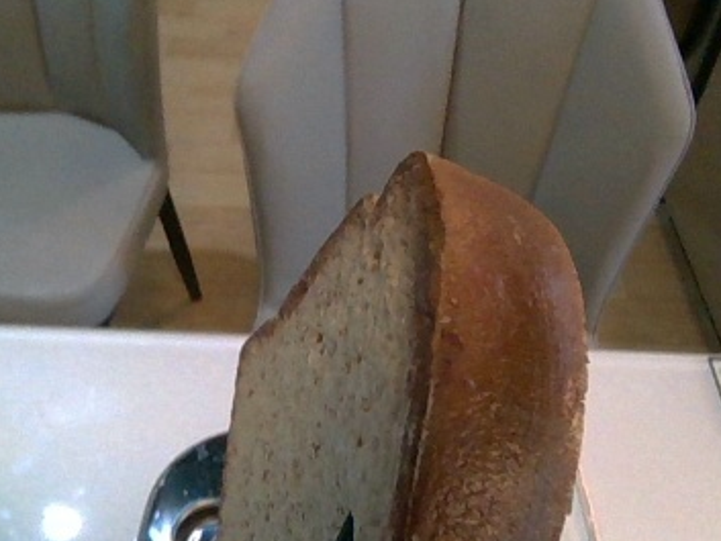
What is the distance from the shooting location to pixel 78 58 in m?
1.258

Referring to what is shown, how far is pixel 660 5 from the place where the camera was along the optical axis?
3.047 ft

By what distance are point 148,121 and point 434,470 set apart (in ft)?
4.158

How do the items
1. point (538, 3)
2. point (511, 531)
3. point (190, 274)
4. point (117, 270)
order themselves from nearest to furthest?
point (511, 531)
point (538, 3)
point (117, 270)
point (190, 274)

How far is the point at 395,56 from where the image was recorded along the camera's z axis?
0.971 meters

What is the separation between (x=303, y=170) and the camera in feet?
3.160

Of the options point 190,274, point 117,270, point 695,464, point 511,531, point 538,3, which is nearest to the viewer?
point 511,531

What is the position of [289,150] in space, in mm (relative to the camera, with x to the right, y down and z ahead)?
(-81, -134, 934)

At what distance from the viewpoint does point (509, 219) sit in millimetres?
88

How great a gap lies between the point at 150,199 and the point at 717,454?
888 mm

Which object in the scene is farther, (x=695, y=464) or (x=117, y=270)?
(x=117, y=270)

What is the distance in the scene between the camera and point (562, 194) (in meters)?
1.023

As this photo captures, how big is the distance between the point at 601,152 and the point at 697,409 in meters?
0.423

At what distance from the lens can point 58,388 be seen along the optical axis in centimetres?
59.9

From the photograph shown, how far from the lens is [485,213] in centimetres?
8.6

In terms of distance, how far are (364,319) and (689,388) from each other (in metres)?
0.599

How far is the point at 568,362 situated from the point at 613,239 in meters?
0.957

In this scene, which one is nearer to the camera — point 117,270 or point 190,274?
point 117,270

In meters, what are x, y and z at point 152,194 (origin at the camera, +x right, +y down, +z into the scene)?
(-0.314, -0.112, 1.233)

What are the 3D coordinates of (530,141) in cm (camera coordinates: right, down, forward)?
(20.6, -15.5, 101.8)

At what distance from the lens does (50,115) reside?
1.345 meters

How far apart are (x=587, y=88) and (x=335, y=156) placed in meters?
0.299

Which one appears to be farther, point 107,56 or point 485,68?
point 107,56
